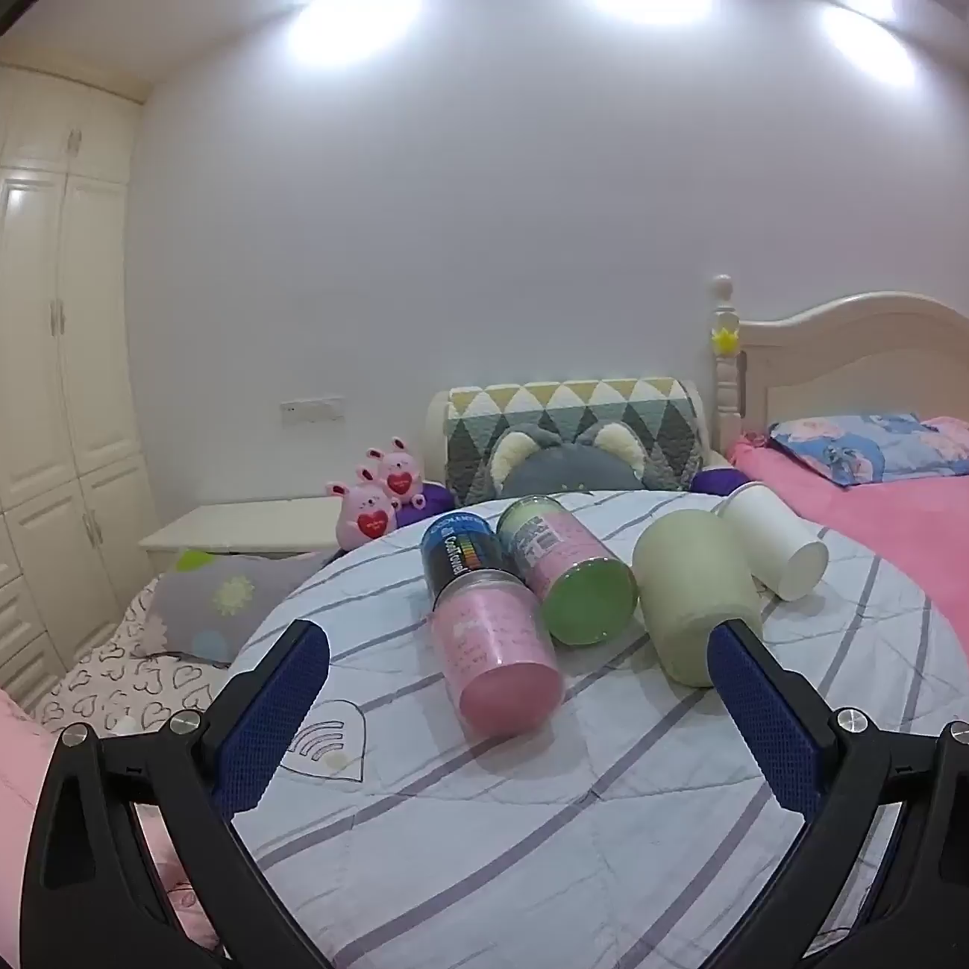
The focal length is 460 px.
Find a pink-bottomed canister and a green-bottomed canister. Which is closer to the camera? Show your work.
Pink-bottomed canister: pixel (496, 657), depth ≈ 20.8 cm
Green-bottomed canister: pixel (567, 579), depth ≈ 27.0 cm
Comparison: 20.8 < 27.0
Answer: pink-bottomed canister
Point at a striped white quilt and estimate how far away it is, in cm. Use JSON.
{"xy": [526, 806], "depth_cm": 17.1}
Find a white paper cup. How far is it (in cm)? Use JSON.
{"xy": [776, 549], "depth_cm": 29.7}
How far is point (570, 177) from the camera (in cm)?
110.9
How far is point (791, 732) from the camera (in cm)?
6.5
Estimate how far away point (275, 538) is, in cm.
117.8
